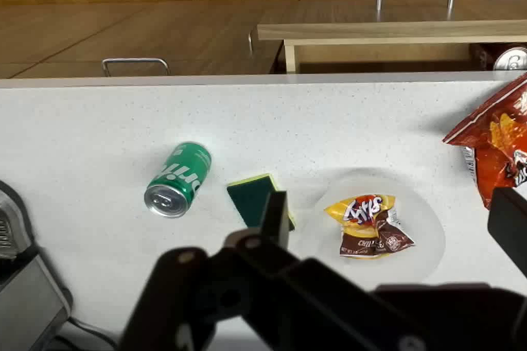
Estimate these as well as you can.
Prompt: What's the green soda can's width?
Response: ~0.050 m.

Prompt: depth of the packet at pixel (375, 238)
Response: ~0.567 m.

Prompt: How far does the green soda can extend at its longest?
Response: ~0.109 m.

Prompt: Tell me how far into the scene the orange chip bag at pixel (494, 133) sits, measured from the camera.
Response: ~0.441 m.

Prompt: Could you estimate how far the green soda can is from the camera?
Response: ~0.453 m.

